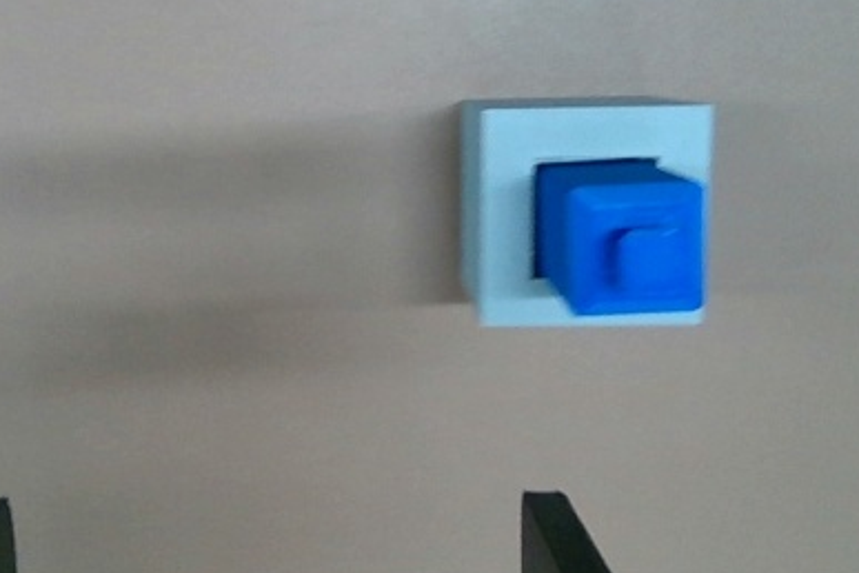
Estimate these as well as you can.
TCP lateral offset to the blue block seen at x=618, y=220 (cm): right 10.7
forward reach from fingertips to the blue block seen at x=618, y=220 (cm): 14.0
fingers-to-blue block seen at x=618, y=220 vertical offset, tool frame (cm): up 2.7
